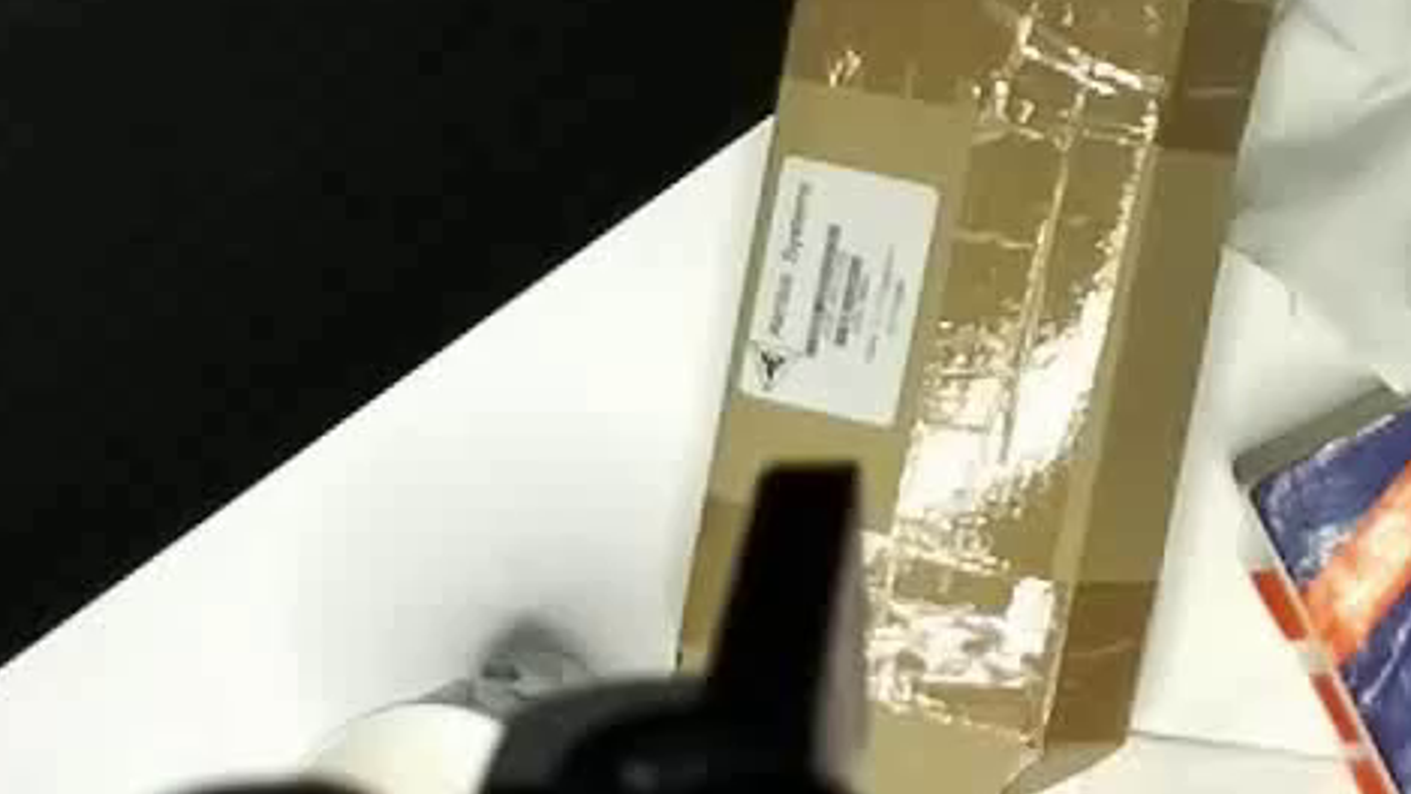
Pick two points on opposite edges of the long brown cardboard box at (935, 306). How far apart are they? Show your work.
Actual size ~ 14.6 cm
Edge pixels: (744, 268), (1199, 359)
Size in pixels = sqrt((1199 - 744)**2 + (359 - 268)**2) = 464 px
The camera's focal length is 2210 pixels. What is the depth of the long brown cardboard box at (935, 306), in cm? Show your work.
Depth = focal length * actual size / size in pixels = 2210 * 14.6 / 464 = 69.5 cm
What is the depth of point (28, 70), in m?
1.502
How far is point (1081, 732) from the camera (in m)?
0.692
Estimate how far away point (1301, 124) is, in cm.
73.2
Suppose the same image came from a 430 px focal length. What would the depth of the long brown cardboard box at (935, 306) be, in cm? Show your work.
Depth = focal length * actual size / size in pixels = 430 * 14.6 / 464 = 13.5 cm
